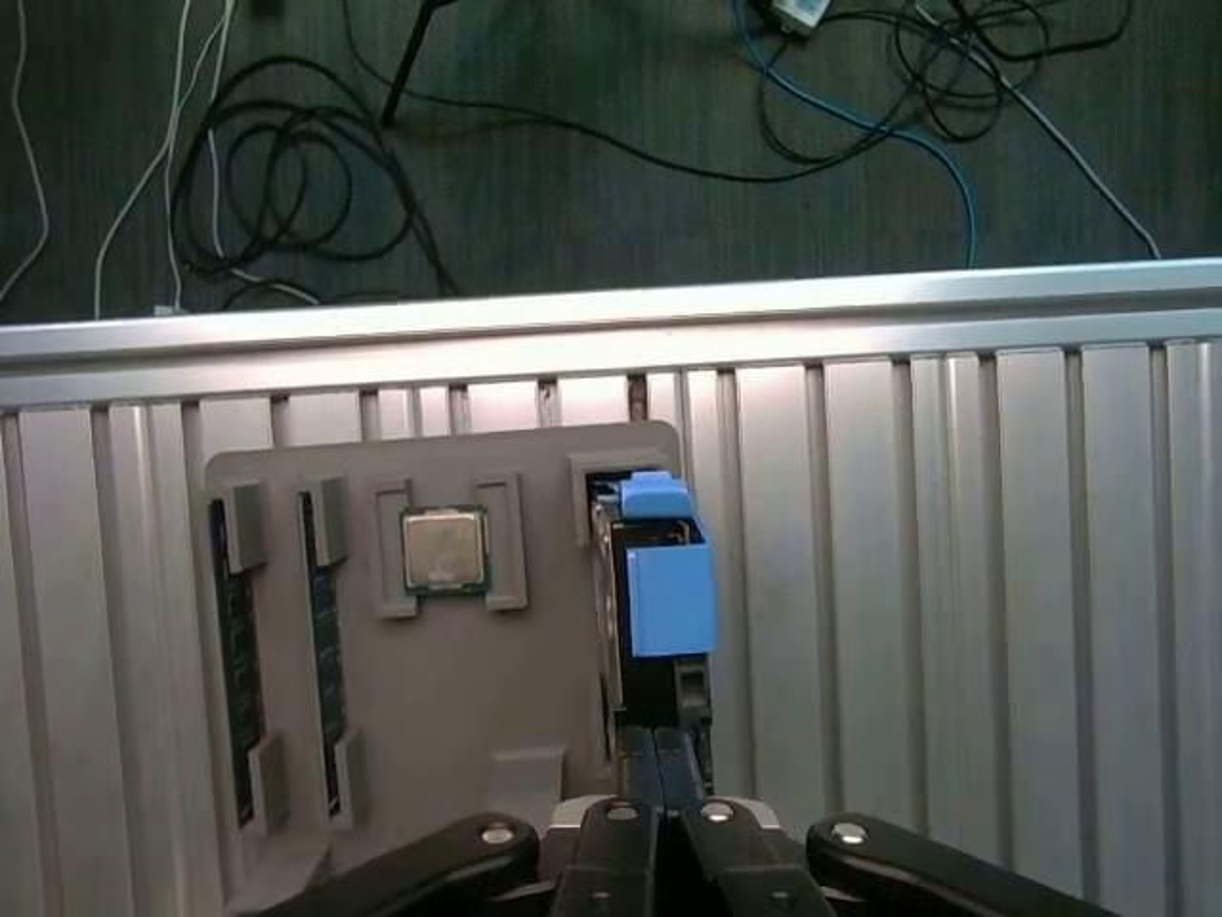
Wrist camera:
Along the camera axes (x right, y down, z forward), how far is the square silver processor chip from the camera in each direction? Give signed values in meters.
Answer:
(-0.070, 0.030, 0.317)
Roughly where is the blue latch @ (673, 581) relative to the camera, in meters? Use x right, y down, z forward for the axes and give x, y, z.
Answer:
(0.015, 0.027, 0.181)
